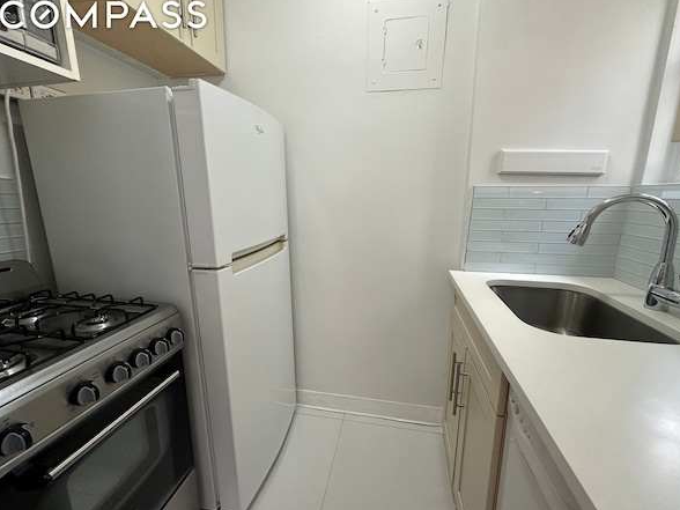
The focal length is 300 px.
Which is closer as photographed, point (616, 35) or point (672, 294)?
point (672, 294)

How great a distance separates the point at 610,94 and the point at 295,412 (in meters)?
2.22

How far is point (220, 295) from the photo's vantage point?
3.21 ft

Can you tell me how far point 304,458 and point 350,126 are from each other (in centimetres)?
169

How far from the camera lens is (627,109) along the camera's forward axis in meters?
1.23

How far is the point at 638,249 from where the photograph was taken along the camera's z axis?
48.1 inches

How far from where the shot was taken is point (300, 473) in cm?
143

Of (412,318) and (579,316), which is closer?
(579,316)

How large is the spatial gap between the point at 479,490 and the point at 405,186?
4.02 ft

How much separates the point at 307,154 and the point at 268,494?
5.28ft

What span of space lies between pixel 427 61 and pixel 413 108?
8.0 inches

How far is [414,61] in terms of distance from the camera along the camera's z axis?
1388mm

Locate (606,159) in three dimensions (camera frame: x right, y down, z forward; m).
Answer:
(1.14, -0.41, 1.27)

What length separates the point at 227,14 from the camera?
4.93ft

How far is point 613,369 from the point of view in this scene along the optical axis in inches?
25.2

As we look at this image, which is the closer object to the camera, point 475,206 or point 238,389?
point 238,389

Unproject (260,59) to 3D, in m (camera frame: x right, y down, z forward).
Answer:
(-0.40, -1.00, 1.53)

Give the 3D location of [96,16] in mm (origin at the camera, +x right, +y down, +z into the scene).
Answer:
(-816, -799, 1007)

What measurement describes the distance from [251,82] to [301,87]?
0.27 m

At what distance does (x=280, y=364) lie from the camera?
4.85 ft

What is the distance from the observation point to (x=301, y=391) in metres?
1.85
